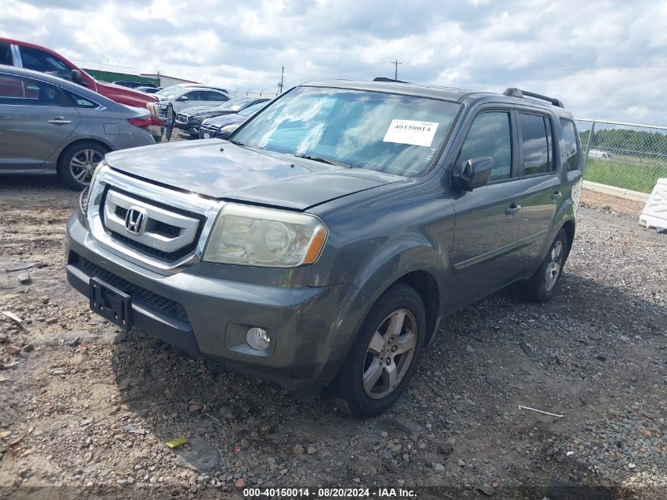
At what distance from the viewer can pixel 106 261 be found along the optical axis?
2.94 metres

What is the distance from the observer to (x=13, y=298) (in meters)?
4.11

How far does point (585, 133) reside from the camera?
46.8ft

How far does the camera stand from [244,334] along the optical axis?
2.62m

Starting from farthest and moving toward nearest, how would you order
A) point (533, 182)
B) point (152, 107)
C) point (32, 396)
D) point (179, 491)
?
point (152, 107), point (533, 182), point (32, 396), point (179, 491)

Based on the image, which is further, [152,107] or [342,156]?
[152,107]

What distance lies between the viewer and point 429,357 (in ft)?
13.6

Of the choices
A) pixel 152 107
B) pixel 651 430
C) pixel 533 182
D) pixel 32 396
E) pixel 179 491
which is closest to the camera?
pixel 179 491

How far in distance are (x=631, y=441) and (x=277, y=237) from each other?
252 centimetres

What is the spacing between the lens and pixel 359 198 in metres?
2.91

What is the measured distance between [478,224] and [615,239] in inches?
246

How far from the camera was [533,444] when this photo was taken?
3277 millimetres

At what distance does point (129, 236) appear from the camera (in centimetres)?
292

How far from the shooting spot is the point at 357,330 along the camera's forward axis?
111 inches

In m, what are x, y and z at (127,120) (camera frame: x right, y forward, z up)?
(-2.86, 7.86, 1.80)

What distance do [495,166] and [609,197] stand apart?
11.5 m

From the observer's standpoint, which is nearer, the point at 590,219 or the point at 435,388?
the point at 435,388

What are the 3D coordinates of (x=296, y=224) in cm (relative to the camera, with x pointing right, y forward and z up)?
(-17, 262, 12)

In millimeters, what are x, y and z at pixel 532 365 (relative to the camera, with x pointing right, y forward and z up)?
(1508, 4289, -874)

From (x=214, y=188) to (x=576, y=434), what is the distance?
8.47 ft

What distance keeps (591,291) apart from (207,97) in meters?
16.3

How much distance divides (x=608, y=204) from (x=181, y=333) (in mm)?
12216

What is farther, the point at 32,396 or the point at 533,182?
the point at 533,182
